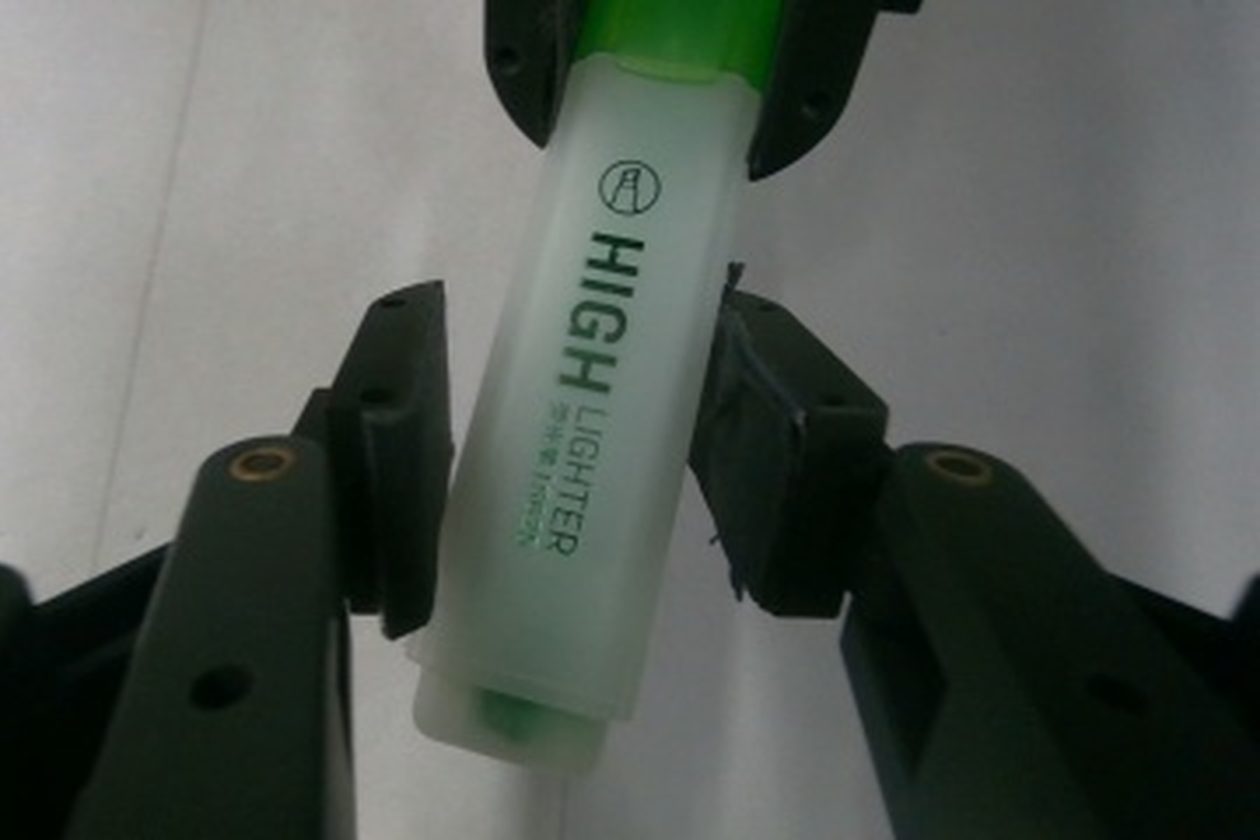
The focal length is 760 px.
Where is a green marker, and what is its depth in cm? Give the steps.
Location: (530, 649)
Edges: (496, 349), (698, 392)
Apparent size = √((698 - 496)² + (392 - 349)²) = 207 px
Real size ≈ 2.1 cm
Depth = focal length × real size / apparent size = 760 × 2.1 / 207 = 7.7 cm
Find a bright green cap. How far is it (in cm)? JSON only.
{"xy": [673, 40], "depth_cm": 8.2}
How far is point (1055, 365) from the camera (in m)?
0.126
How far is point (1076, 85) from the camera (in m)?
0.135
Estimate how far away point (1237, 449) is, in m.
0.120
